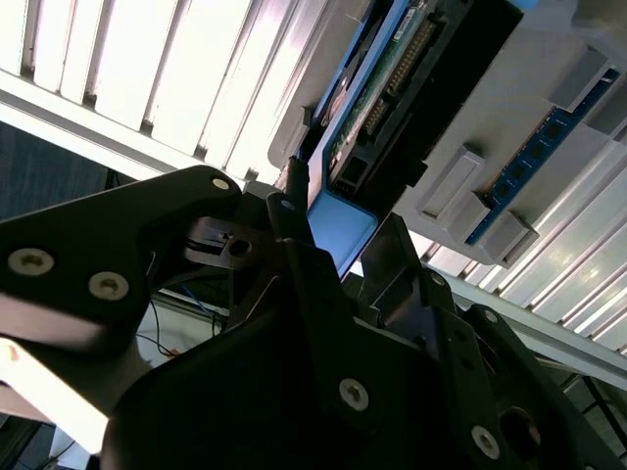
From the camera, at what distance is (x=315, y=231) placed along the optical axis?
0.440 ft

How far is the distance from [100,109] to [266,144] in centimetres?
11.3

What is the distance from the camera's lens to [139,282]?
6.8 centimetres

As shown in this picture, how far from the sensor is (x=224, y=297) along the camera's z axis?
4.239ft

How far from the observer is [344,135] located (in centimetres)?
13.7

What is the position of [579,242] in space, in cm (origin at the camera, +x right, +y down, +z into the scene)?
(21.8, 0.8, 31.4)

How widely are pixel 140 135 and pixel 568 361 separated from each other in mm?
443

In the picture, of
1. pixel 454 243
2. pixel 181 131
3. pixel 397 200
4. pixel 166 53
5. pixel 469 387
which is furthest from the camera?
pixel 454 243

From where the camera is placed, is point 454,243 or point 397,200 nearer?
point 397,200

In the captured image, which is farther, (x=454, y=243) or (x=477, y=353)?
(x=454, y=243)

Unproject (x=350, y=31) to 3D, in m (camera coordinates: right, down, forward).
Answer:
(0.022, -0.119, 0.228)

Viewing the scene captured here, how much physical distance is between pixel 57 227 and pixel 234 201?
0.145 feet

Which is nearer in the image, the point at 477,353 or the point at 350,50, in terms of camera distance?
the point at 477,353

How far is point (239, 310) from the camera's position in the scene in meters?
0.099

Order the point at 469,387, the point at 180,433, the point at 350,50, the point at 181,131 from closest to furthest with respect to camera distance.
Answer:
the point at 180,433, the point at 469,387, the point at 350,50, the point at 181,131

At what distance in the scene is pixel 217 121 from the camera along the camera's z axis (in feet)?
0.867

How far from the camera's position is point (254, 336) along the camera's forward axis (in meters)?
0.075

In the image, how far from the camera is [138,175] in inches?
11.16

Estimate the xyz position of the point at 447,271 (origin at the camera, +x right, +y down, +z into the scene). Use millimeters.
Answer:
(114, 33, 329)

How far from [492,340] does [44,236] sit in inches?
4.32

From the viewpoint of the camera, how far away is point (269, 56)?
24.3 cm

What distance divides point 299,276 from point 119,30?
23.2 centimetres

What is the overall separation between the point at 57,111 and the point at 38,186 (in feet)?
3.516
